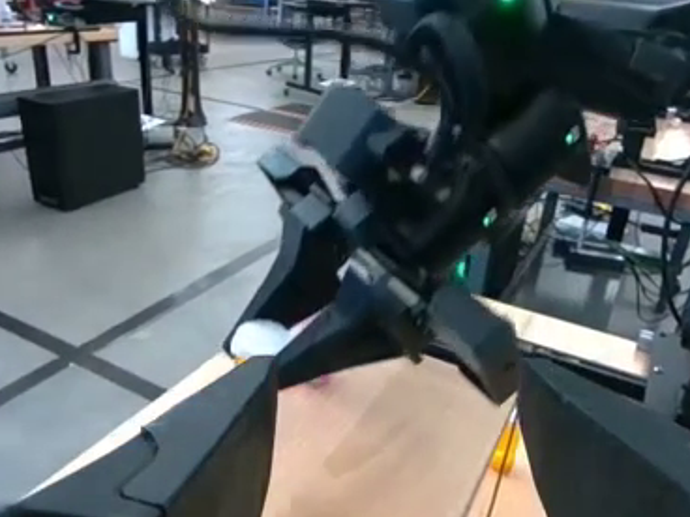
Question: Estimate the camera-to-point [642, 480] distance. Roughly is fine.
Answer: 3 inches

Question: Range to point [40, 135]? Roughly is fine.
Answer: 118 inches

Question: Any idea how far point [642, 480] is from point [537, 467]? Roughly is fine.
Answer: 1 inch

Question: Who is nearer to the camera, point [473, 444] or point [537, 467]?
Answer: point [537, 467]

